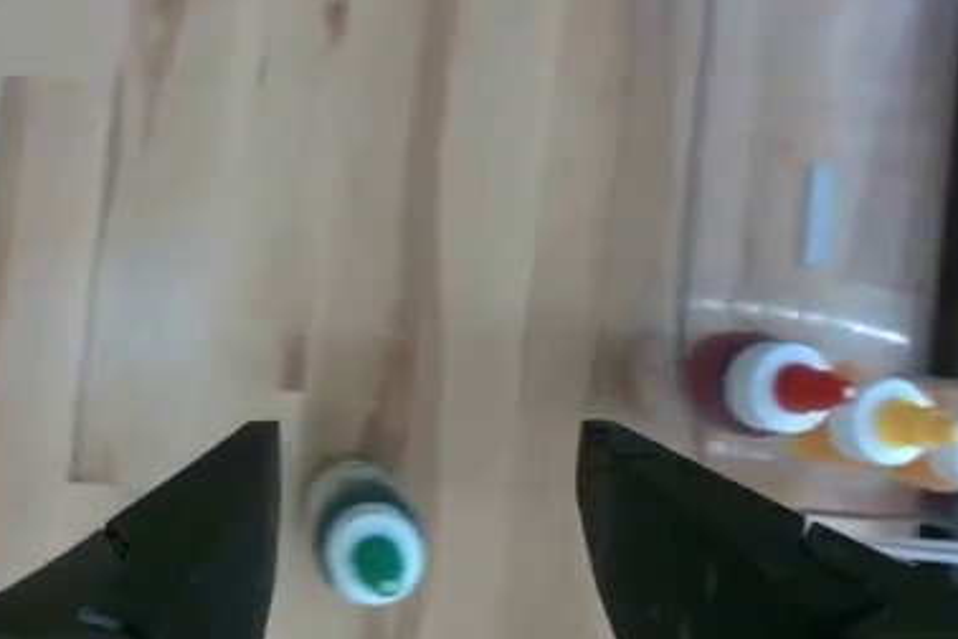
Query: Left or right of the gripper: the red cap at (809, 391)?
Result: right
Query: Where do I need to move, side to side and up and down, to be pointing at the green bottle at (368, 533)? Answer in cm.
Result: left 1.1, down 8.3
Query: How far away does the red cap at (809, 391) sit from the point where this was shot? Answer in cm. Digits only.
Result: 24.5
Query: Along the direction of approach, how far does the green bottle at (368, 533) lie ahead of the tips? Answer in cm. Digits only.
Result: 10.6
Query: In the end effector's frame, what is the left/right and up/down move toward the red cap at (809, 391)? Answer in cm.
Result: right 12.1, down 4.8
